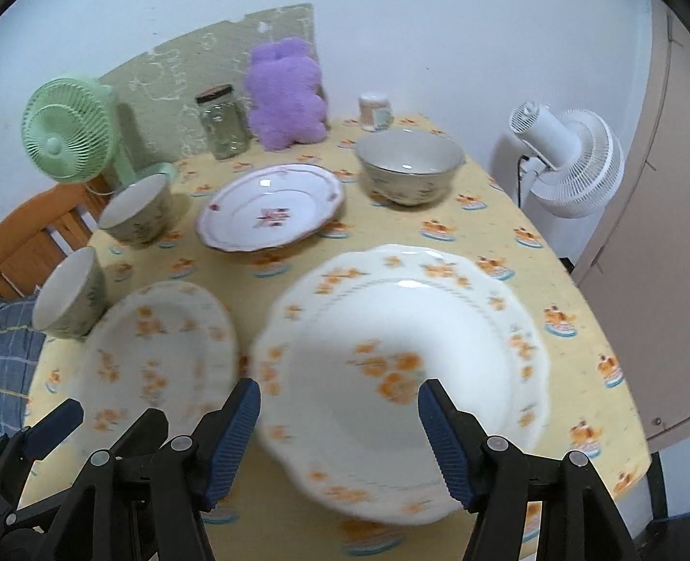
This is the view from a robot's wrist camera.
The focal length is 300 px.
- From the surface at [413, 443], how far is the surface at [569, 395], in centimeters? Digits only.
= 14.4
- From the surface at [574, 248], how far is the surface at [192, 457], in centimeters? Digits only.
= 145.8
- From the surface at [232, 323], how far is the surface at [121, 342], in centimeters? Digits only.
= 13.0
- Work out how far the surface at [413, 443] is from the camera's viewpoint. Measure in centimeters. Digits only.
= 17.6
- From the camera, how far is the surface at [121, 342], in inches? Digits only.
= 9.4
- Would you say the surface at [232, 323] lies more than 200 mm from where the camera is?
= Yes
